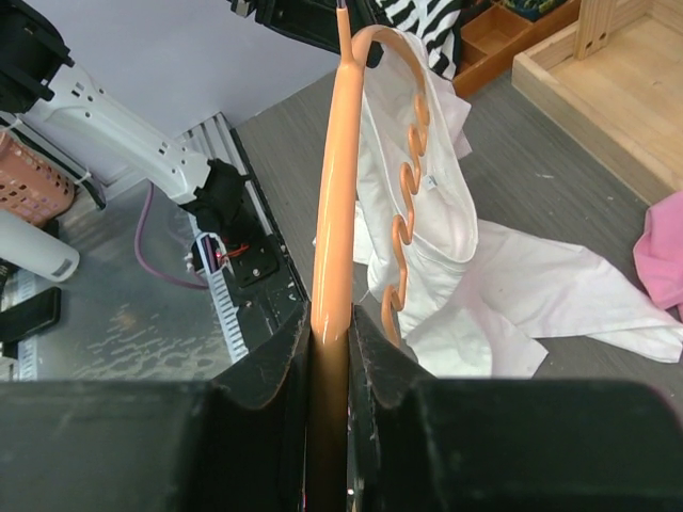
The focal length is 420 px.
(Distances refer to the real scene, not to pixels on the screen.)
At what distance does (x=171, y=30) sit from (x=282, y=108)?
8.90 inches

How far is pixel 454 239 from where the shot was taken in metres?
0.335

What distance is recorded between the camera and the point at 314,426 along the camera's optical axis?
0.354 ft

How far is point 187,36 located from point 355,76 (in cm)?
68.7

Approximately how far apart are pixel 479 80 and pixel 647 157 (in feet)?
0.910

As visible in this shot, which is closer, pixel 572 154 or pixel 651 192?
pixel 651 192

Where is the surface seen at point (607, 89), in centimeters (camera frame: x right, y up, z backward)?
(39.6, 25.0, -60.3)

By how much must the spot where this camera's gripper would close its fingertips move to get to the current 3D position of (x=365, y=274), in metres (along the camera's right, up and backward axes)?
(0.044, -0.002, -0.448)

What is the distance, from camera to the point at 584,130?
0.561m

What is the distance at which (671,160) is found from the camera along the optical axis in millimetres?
529

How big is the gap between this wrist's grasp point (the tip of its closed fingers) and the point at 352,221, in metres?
0.035

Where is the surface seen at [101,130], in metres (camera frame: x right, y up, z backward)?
(-0.262, 0.146, -0.464)

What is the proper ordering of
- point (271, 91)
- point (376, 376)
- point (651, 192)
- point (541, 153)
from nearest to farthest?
point (376, 376)
point (651, 192)
point (541, 153)
point (271, 91)

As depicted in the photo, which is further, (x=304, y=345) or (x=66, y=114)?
(x=66, y=114)

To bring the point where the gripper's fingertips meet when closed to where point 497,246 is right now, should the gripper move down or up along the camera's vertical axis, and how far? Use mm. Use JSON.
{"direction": "up", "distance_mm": 36}

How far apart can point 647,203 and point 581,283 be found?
0.139m

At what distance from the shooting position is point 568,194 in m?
0.558

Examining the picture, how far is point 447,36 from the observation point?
2.200 feet

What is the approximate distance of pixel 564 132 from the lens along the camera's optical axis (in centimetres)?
60.1

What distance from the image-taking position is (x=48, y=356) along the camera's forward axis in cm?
70.5

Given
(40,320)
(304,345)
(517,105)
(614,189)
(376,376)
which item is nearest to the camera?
(376,376)

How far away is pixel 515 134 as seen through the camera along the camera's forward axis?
2.049 ft

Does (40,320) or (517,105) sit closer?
(517,105)

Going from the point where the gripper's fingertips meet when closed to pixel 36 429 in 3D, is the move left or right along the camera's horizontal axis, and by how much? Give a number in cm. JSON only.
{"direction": "left", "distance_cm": 2.1}

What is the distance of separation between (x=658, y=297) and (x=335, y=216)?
468 mm

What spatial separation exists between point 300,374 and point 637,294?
1.705ft

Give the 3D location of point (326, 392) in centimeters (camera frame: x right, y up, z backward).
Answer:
(-0.3, -3.5, -11.1)
